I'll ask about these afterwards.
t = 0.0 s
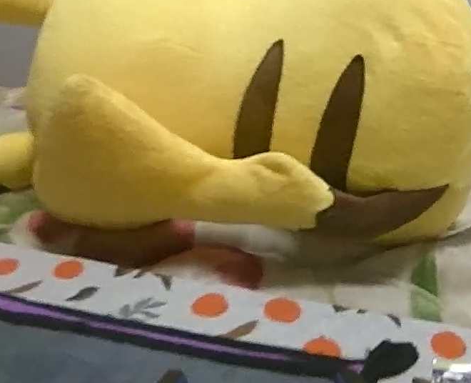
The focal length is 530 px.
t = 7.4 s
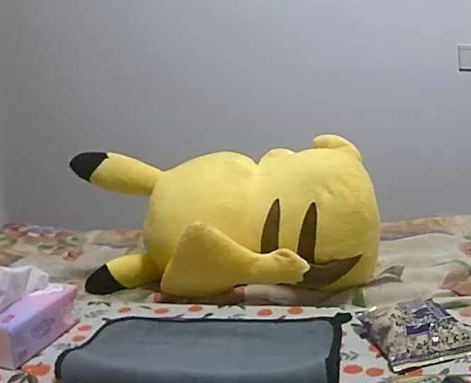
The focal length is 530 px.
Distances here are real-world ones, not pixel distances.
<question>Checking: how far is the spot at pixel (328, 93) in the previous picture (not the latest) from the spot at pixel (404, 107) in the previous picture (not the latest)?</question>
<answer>5.1 cm</answer>
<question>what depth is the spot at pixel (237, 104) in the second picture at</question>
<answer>189.4 cm</answer>
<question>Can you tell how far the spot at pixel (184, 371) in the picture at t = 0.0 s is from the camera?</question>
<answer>23.9 cm</answer>
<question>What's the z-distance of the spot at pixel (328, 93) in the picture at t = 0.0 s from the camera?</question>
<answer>34.3 cm</answer>
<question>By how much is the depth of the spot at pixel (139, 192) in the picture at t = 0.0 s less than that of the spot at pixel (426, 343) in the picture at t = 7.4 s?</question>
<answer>20.8 cm</answer>
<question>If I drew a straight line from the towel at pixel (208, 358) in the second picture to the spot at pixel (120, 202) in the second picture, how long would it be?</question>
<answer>155.3 cm</answer>
